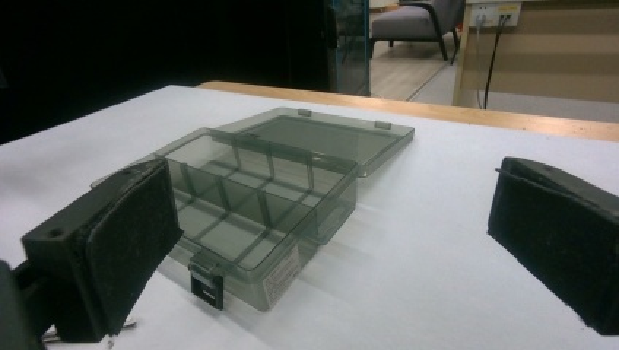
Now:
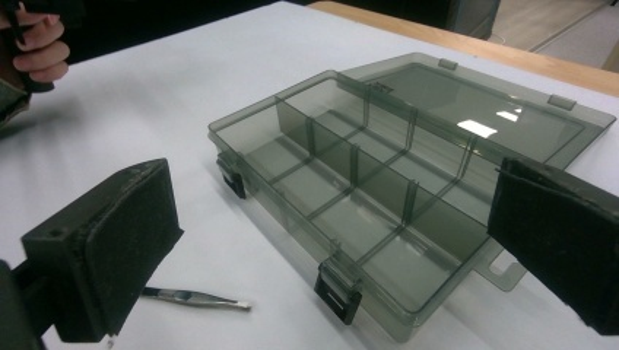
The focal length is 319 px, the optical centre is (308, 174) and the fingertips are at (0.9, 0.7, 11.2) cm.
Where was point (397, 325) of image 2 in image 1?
[253, 292]
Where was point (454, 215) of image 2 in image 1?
[303, 210]
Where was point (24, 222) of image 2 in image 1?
out of view
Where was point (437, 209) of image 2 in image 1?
[294, 212]
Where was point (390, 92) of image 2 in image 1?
[256, 137]
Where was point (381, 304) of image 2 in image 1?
[235, 276]
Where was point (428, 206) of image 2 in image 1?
[288, 212]
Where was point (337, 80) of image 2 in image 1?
[212, 135]
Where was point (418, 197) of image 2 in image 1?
[274, 204]
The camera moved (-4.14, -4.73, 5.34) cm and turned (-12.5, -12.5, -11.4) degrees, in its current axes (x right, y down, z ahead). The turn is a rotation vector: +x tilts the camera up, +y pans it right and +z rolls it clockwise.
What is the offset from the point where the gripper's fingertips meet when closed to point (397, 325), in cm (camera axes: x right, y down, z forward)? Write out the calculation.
Match in image 1: (253, 292)
Lens distortion: small
Without the rotation = (253, 292) rotated by (12.5, 12.5, 11.4) degrees = (310, 211)
Parallax in y = 211 - 325 = -114 px
Pixels from centre = 211 - 174 = 37 px
Depth = (focal length × move down - pixels from centre × move ahead) / parallax = (319 × (-4.73) - 37 × 5.34) / (-114) = (-1508.87 - 197.58) / (-114) = -1706.45 / (-114) = 15.0 cm
Right of the camera = (x - centre x) × depth / focal length = (397 - 308) × 15.0 / 319 = 4.2 cm
Down from the camera = (y - centre y) × depth / focal length = (325 - 174) × 15.0 / 319 = 7.1 cm
From the fingertips = (right, down, depth) - fingertips = (4.2, 7.1, 15.0) - (0.9, 0.7, 11.2) = (3.3, 6.4, 3.8) cm
Between the fingers? no
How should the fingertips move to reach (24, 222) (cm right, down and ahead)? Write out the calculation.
Match in image 1: out of view, so can't triangulate
Estimated depth ≈ 24.4 cm
Right of the camera ≈ -22.1 cm
Down from the camera ≈ 3.7 cm
From the fingertips = (right, down, depth) - fingertips = (-22.1, 3.7, 24.4) - (0.9, 0.7, 11.2) = (-23.0, 3.0, 13.2) cm
Between the fingers? no
